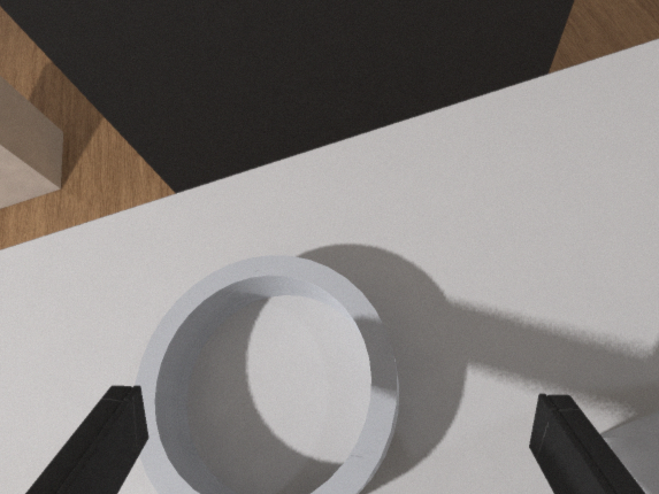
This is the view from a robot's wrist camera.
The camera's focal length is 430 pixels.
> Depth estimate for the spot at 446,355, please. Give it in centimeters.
around 16.4 centimeters
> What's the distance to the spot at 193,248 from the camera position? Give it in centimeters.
around 20.3 centimeters
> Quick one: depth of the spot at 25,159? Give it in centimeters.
around 106.7 centimeters
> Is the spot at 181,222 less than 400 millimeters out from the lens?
yes
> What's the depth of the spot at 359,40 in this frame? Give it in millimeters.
around 494 millimeters
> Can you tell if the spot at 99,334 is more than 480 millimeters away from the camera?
no
